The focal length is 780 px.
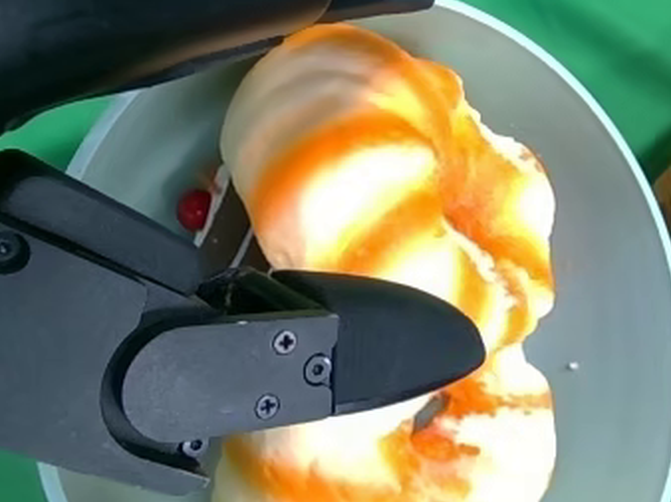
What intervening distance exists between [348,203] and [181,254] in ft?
0.227

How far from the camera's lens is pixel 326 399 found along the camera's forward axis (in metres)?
0.128

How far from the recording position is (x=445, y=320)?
14.5cm

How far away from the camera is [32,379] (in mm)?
99

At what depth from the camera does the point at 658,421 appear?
24.5cm

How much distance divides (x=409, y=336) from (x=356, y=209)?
0.051 meters

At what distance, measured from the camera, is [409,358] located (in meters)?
0.139

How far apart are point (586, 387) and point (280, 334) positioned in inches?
7.05

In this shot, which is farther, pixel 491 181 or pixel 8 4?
pixel 491 181

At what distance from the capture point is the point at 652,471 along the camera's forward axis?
24.0 centimetres

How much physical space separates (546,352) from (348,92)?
0.137m

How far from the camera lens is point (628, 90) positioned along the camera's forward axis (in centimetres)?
38.0

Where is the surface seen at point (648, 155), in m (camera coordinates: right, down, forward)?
(0.154, -0.047, 0.380)

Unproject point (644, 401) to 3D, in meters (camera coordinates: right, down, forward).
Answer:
(0.100, 0.049, 0.251)

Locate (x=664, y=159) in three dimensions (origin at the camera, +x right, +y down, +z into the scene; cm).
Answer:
(16.4, -4.6, 38.4)

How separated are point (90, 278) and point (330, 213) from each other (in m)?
0.085

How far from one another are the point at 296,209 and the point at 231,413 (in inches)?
2.79

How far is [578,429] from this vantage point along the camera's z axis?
26.1 cm

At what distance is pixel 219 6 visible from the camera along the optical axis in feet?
0.281
